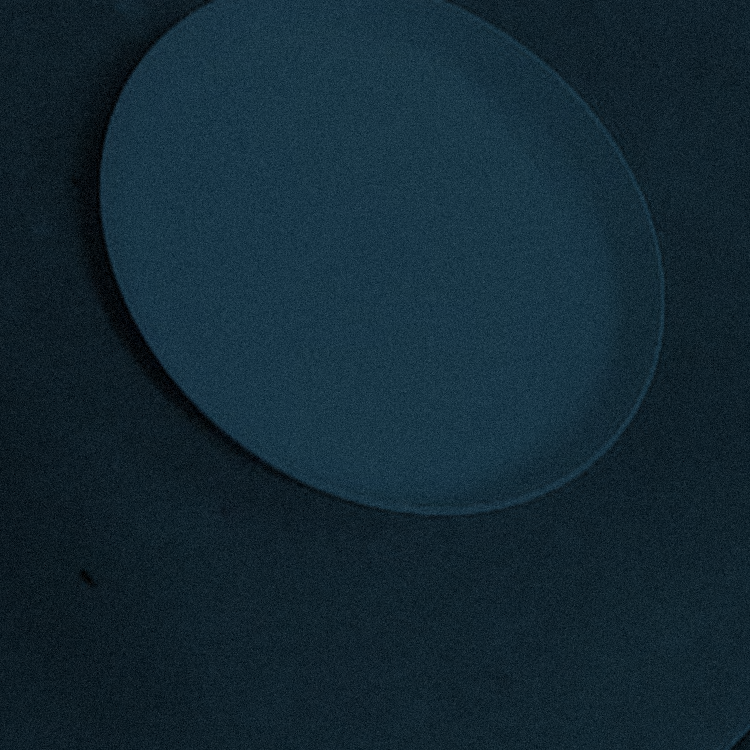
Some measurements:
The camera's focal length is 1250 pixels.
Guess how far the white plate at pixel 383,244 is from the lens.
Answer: Approx. 40.6 centimeters
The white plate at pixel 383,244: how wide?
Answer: Approx. 18.8 centimeters
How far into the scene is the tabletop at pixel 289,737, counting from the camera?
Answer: Approx. 34.2 centimeters
